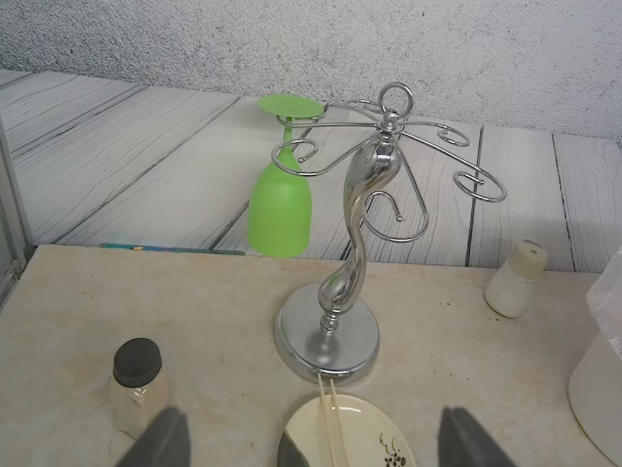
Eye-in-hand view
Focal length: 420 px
how much to nudge the hand left or right for the small bottle at (140, 385) left 151 mm
After going 330 mm forward, am I still short of the small bottle at (140, 385)? True or false? false
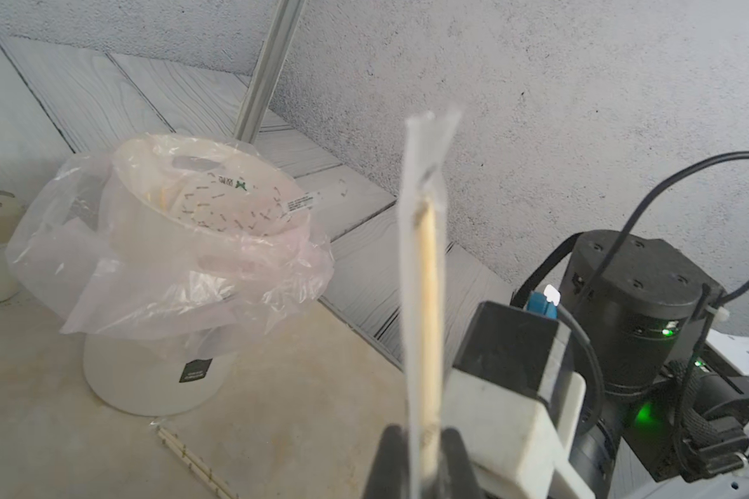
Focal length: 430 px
how much to nudge the hand left or right for the packaging at (171, 246) left 202 mm
After going 400 mm forward, am I still short of the packaging at (171, 246)? True or false? false
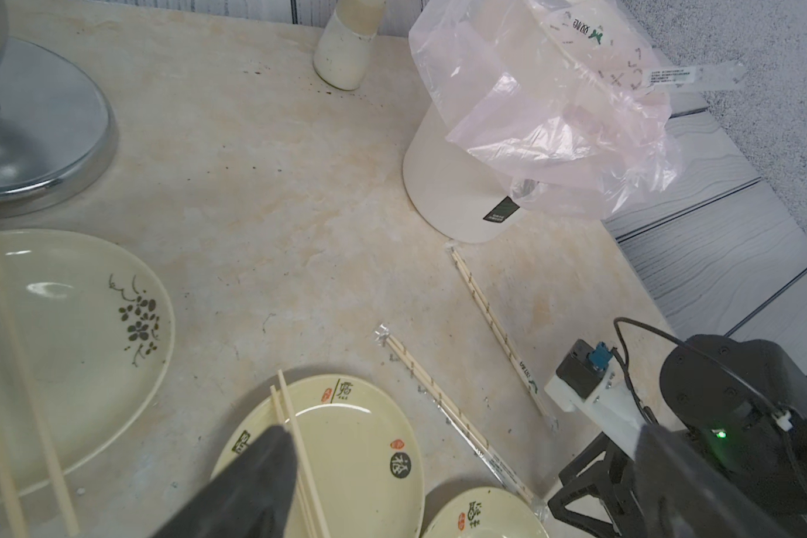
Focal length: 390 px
how much to nudge the hand left or right for the cream plate at (92, 306) left 244 mm
After going 90 mm forward, am I still short of the cream plate at (92, 306)? True or false? true
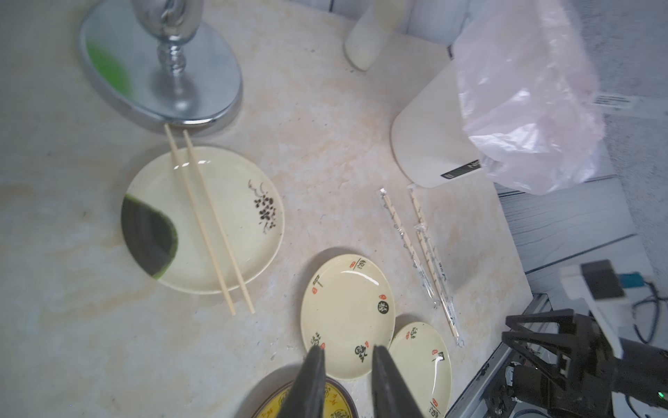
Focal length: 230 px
how much to nudge the hand left or right for the cream flower-print plate at (418, 351) right 124 mm
After going 70 mm forward, am I still short of the cream flower-print plate at (418, 351)? True or false? true
